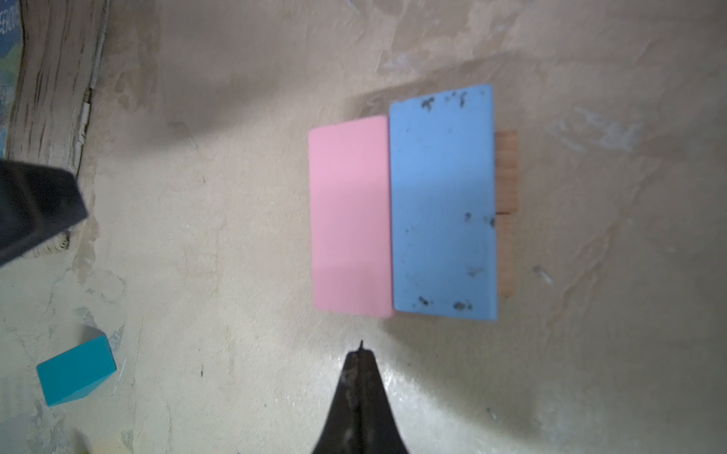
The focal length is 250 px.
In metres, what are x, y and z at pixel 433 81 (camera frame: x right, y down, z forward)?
(0.029, -0.053, 0.102)

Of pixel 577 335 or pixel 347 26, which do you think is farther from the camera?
pixel 347 26

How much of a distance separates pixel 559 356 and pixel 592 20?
10.5 cm

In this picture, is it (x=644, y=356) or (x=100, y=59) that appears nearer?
(x=644, y=356)

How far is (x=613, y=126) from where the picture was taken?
8.1 centimetres

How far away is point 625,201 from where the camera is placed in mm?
81

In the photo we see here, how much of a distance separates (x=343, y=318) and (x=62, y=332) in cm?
28.4

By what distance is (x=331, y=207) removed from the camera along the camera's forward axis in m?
0.09

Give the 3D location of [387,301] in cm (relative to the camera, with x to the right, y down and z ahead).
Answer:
(0.9, 2.3, 8.1)

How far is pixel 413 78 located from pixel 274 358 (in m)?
0.14

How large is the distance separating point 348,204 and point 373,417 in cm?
5.6

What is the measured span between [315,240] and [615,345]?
0.10 m

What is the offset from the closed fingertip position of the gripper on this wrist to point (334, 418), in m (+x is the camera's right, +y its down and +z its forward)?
(-0.005, -0.005, -0.030)

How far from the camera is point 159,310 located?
0.568ft

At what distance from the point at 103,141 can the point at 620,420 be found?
322 millimetres

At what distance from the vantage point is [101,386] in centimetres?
20.4

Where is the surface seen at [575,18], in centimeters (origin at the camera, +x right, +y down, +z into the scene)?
(7.1, -6.4, 8.4)

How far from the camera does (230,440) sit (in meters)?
0.15

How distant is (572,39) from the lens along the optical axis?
0.278 feet

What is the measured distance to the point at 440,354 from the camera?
0.10 m

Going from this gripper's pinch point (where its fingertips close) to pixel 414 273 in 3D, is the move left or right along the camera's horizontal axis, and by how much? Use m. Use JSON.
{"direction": "right", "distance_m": 0.018}

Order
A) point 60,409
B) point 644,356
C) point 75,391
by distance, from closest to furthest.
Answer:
point 644,356 < point 75,391 < point 60,409

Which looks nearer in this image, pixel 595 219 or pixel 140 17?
pixel 595 219

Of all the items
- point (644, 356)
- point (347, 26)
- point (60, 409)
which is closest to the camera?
point (644, 356)

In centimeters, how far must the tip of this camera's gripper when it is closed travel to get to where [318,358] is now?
3.8

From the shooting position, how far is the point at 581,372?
8.6 cm

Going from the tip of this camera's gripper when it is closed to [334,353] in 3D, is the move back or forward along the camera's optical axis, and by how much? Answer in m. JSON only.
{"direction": "forward", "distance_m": 0.028}
